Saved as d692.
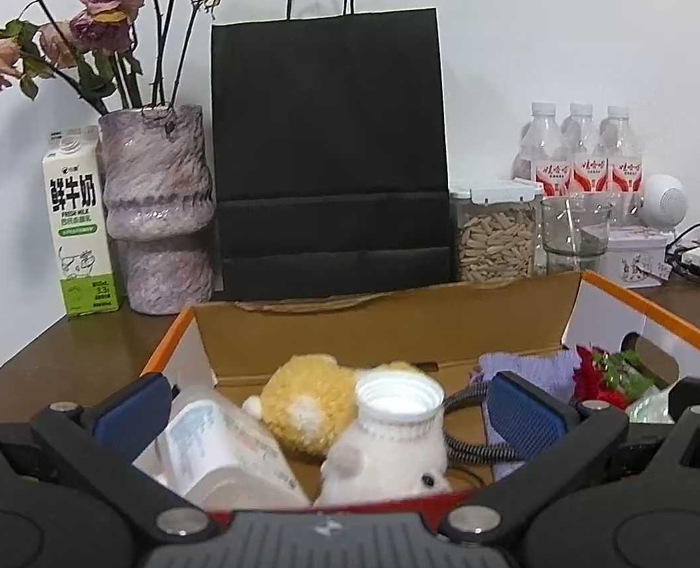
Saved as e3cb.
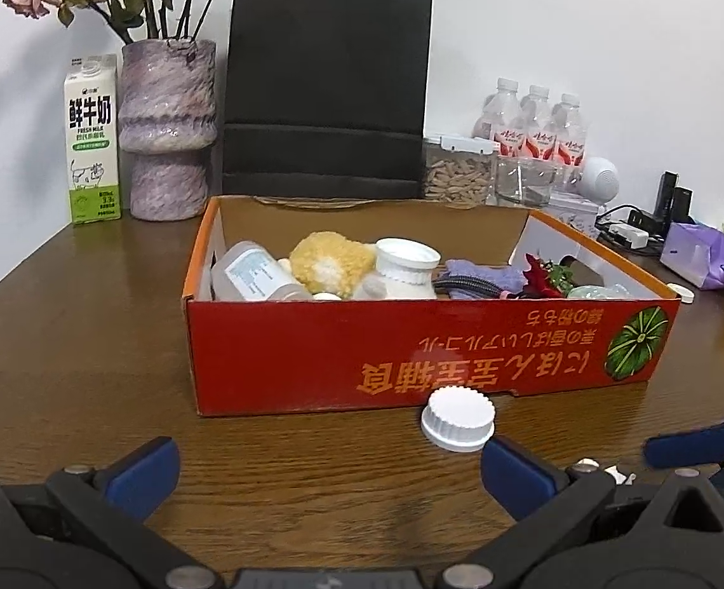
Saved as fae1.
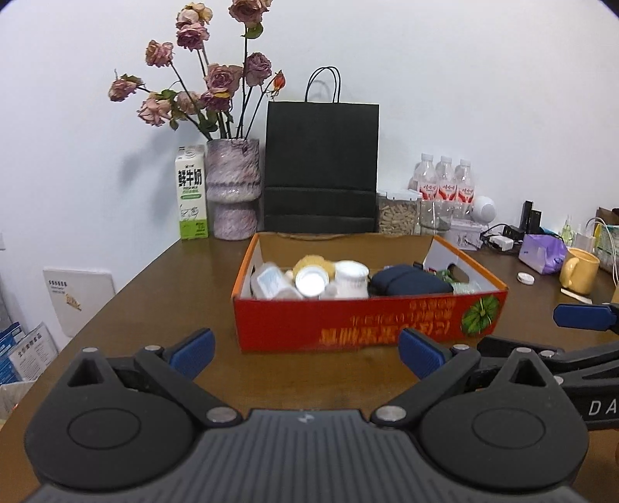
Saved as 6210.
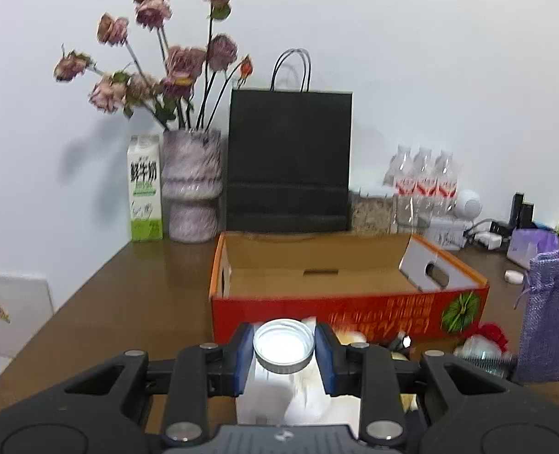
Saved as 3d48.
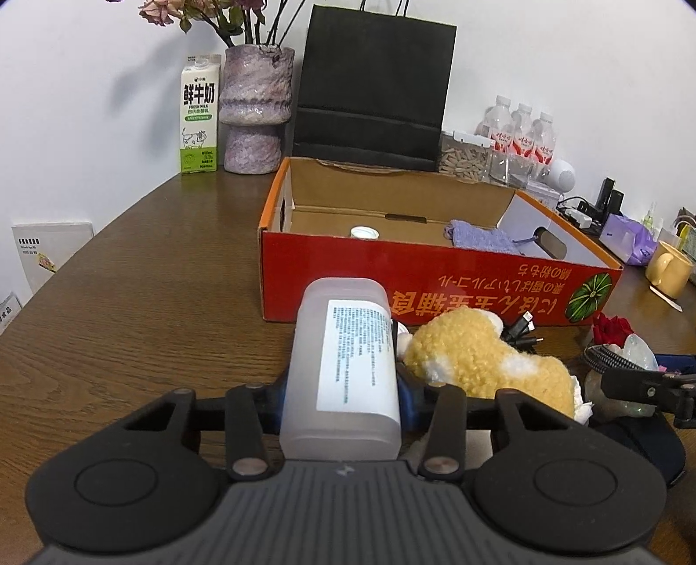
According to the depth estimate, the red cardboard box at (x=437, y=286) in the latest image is 8.8 inches from the camera.
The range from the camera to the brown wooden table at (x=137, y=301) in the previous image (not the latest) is 18.1 inches.
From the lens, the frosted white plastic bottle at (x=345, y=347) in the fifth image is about 4.8 inches away.
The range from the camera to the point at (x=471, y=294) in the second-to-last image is 14.0 inches.
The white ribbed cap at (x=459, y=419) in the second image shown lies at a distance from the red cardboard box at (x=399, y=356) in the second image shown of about 1.8 inches.
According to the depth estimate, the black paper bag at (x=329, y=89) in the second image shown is 22.1 inches from the camera.
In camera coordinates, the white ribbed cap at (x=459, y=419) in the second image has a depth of 9.5 inches.
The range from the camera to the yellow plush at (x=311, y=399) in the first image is 10.6 inches.
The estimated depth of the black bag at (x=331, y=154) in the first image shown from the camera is 20.5 inches.
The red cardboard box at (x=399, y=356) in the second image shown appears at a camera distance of 9.8 inches.
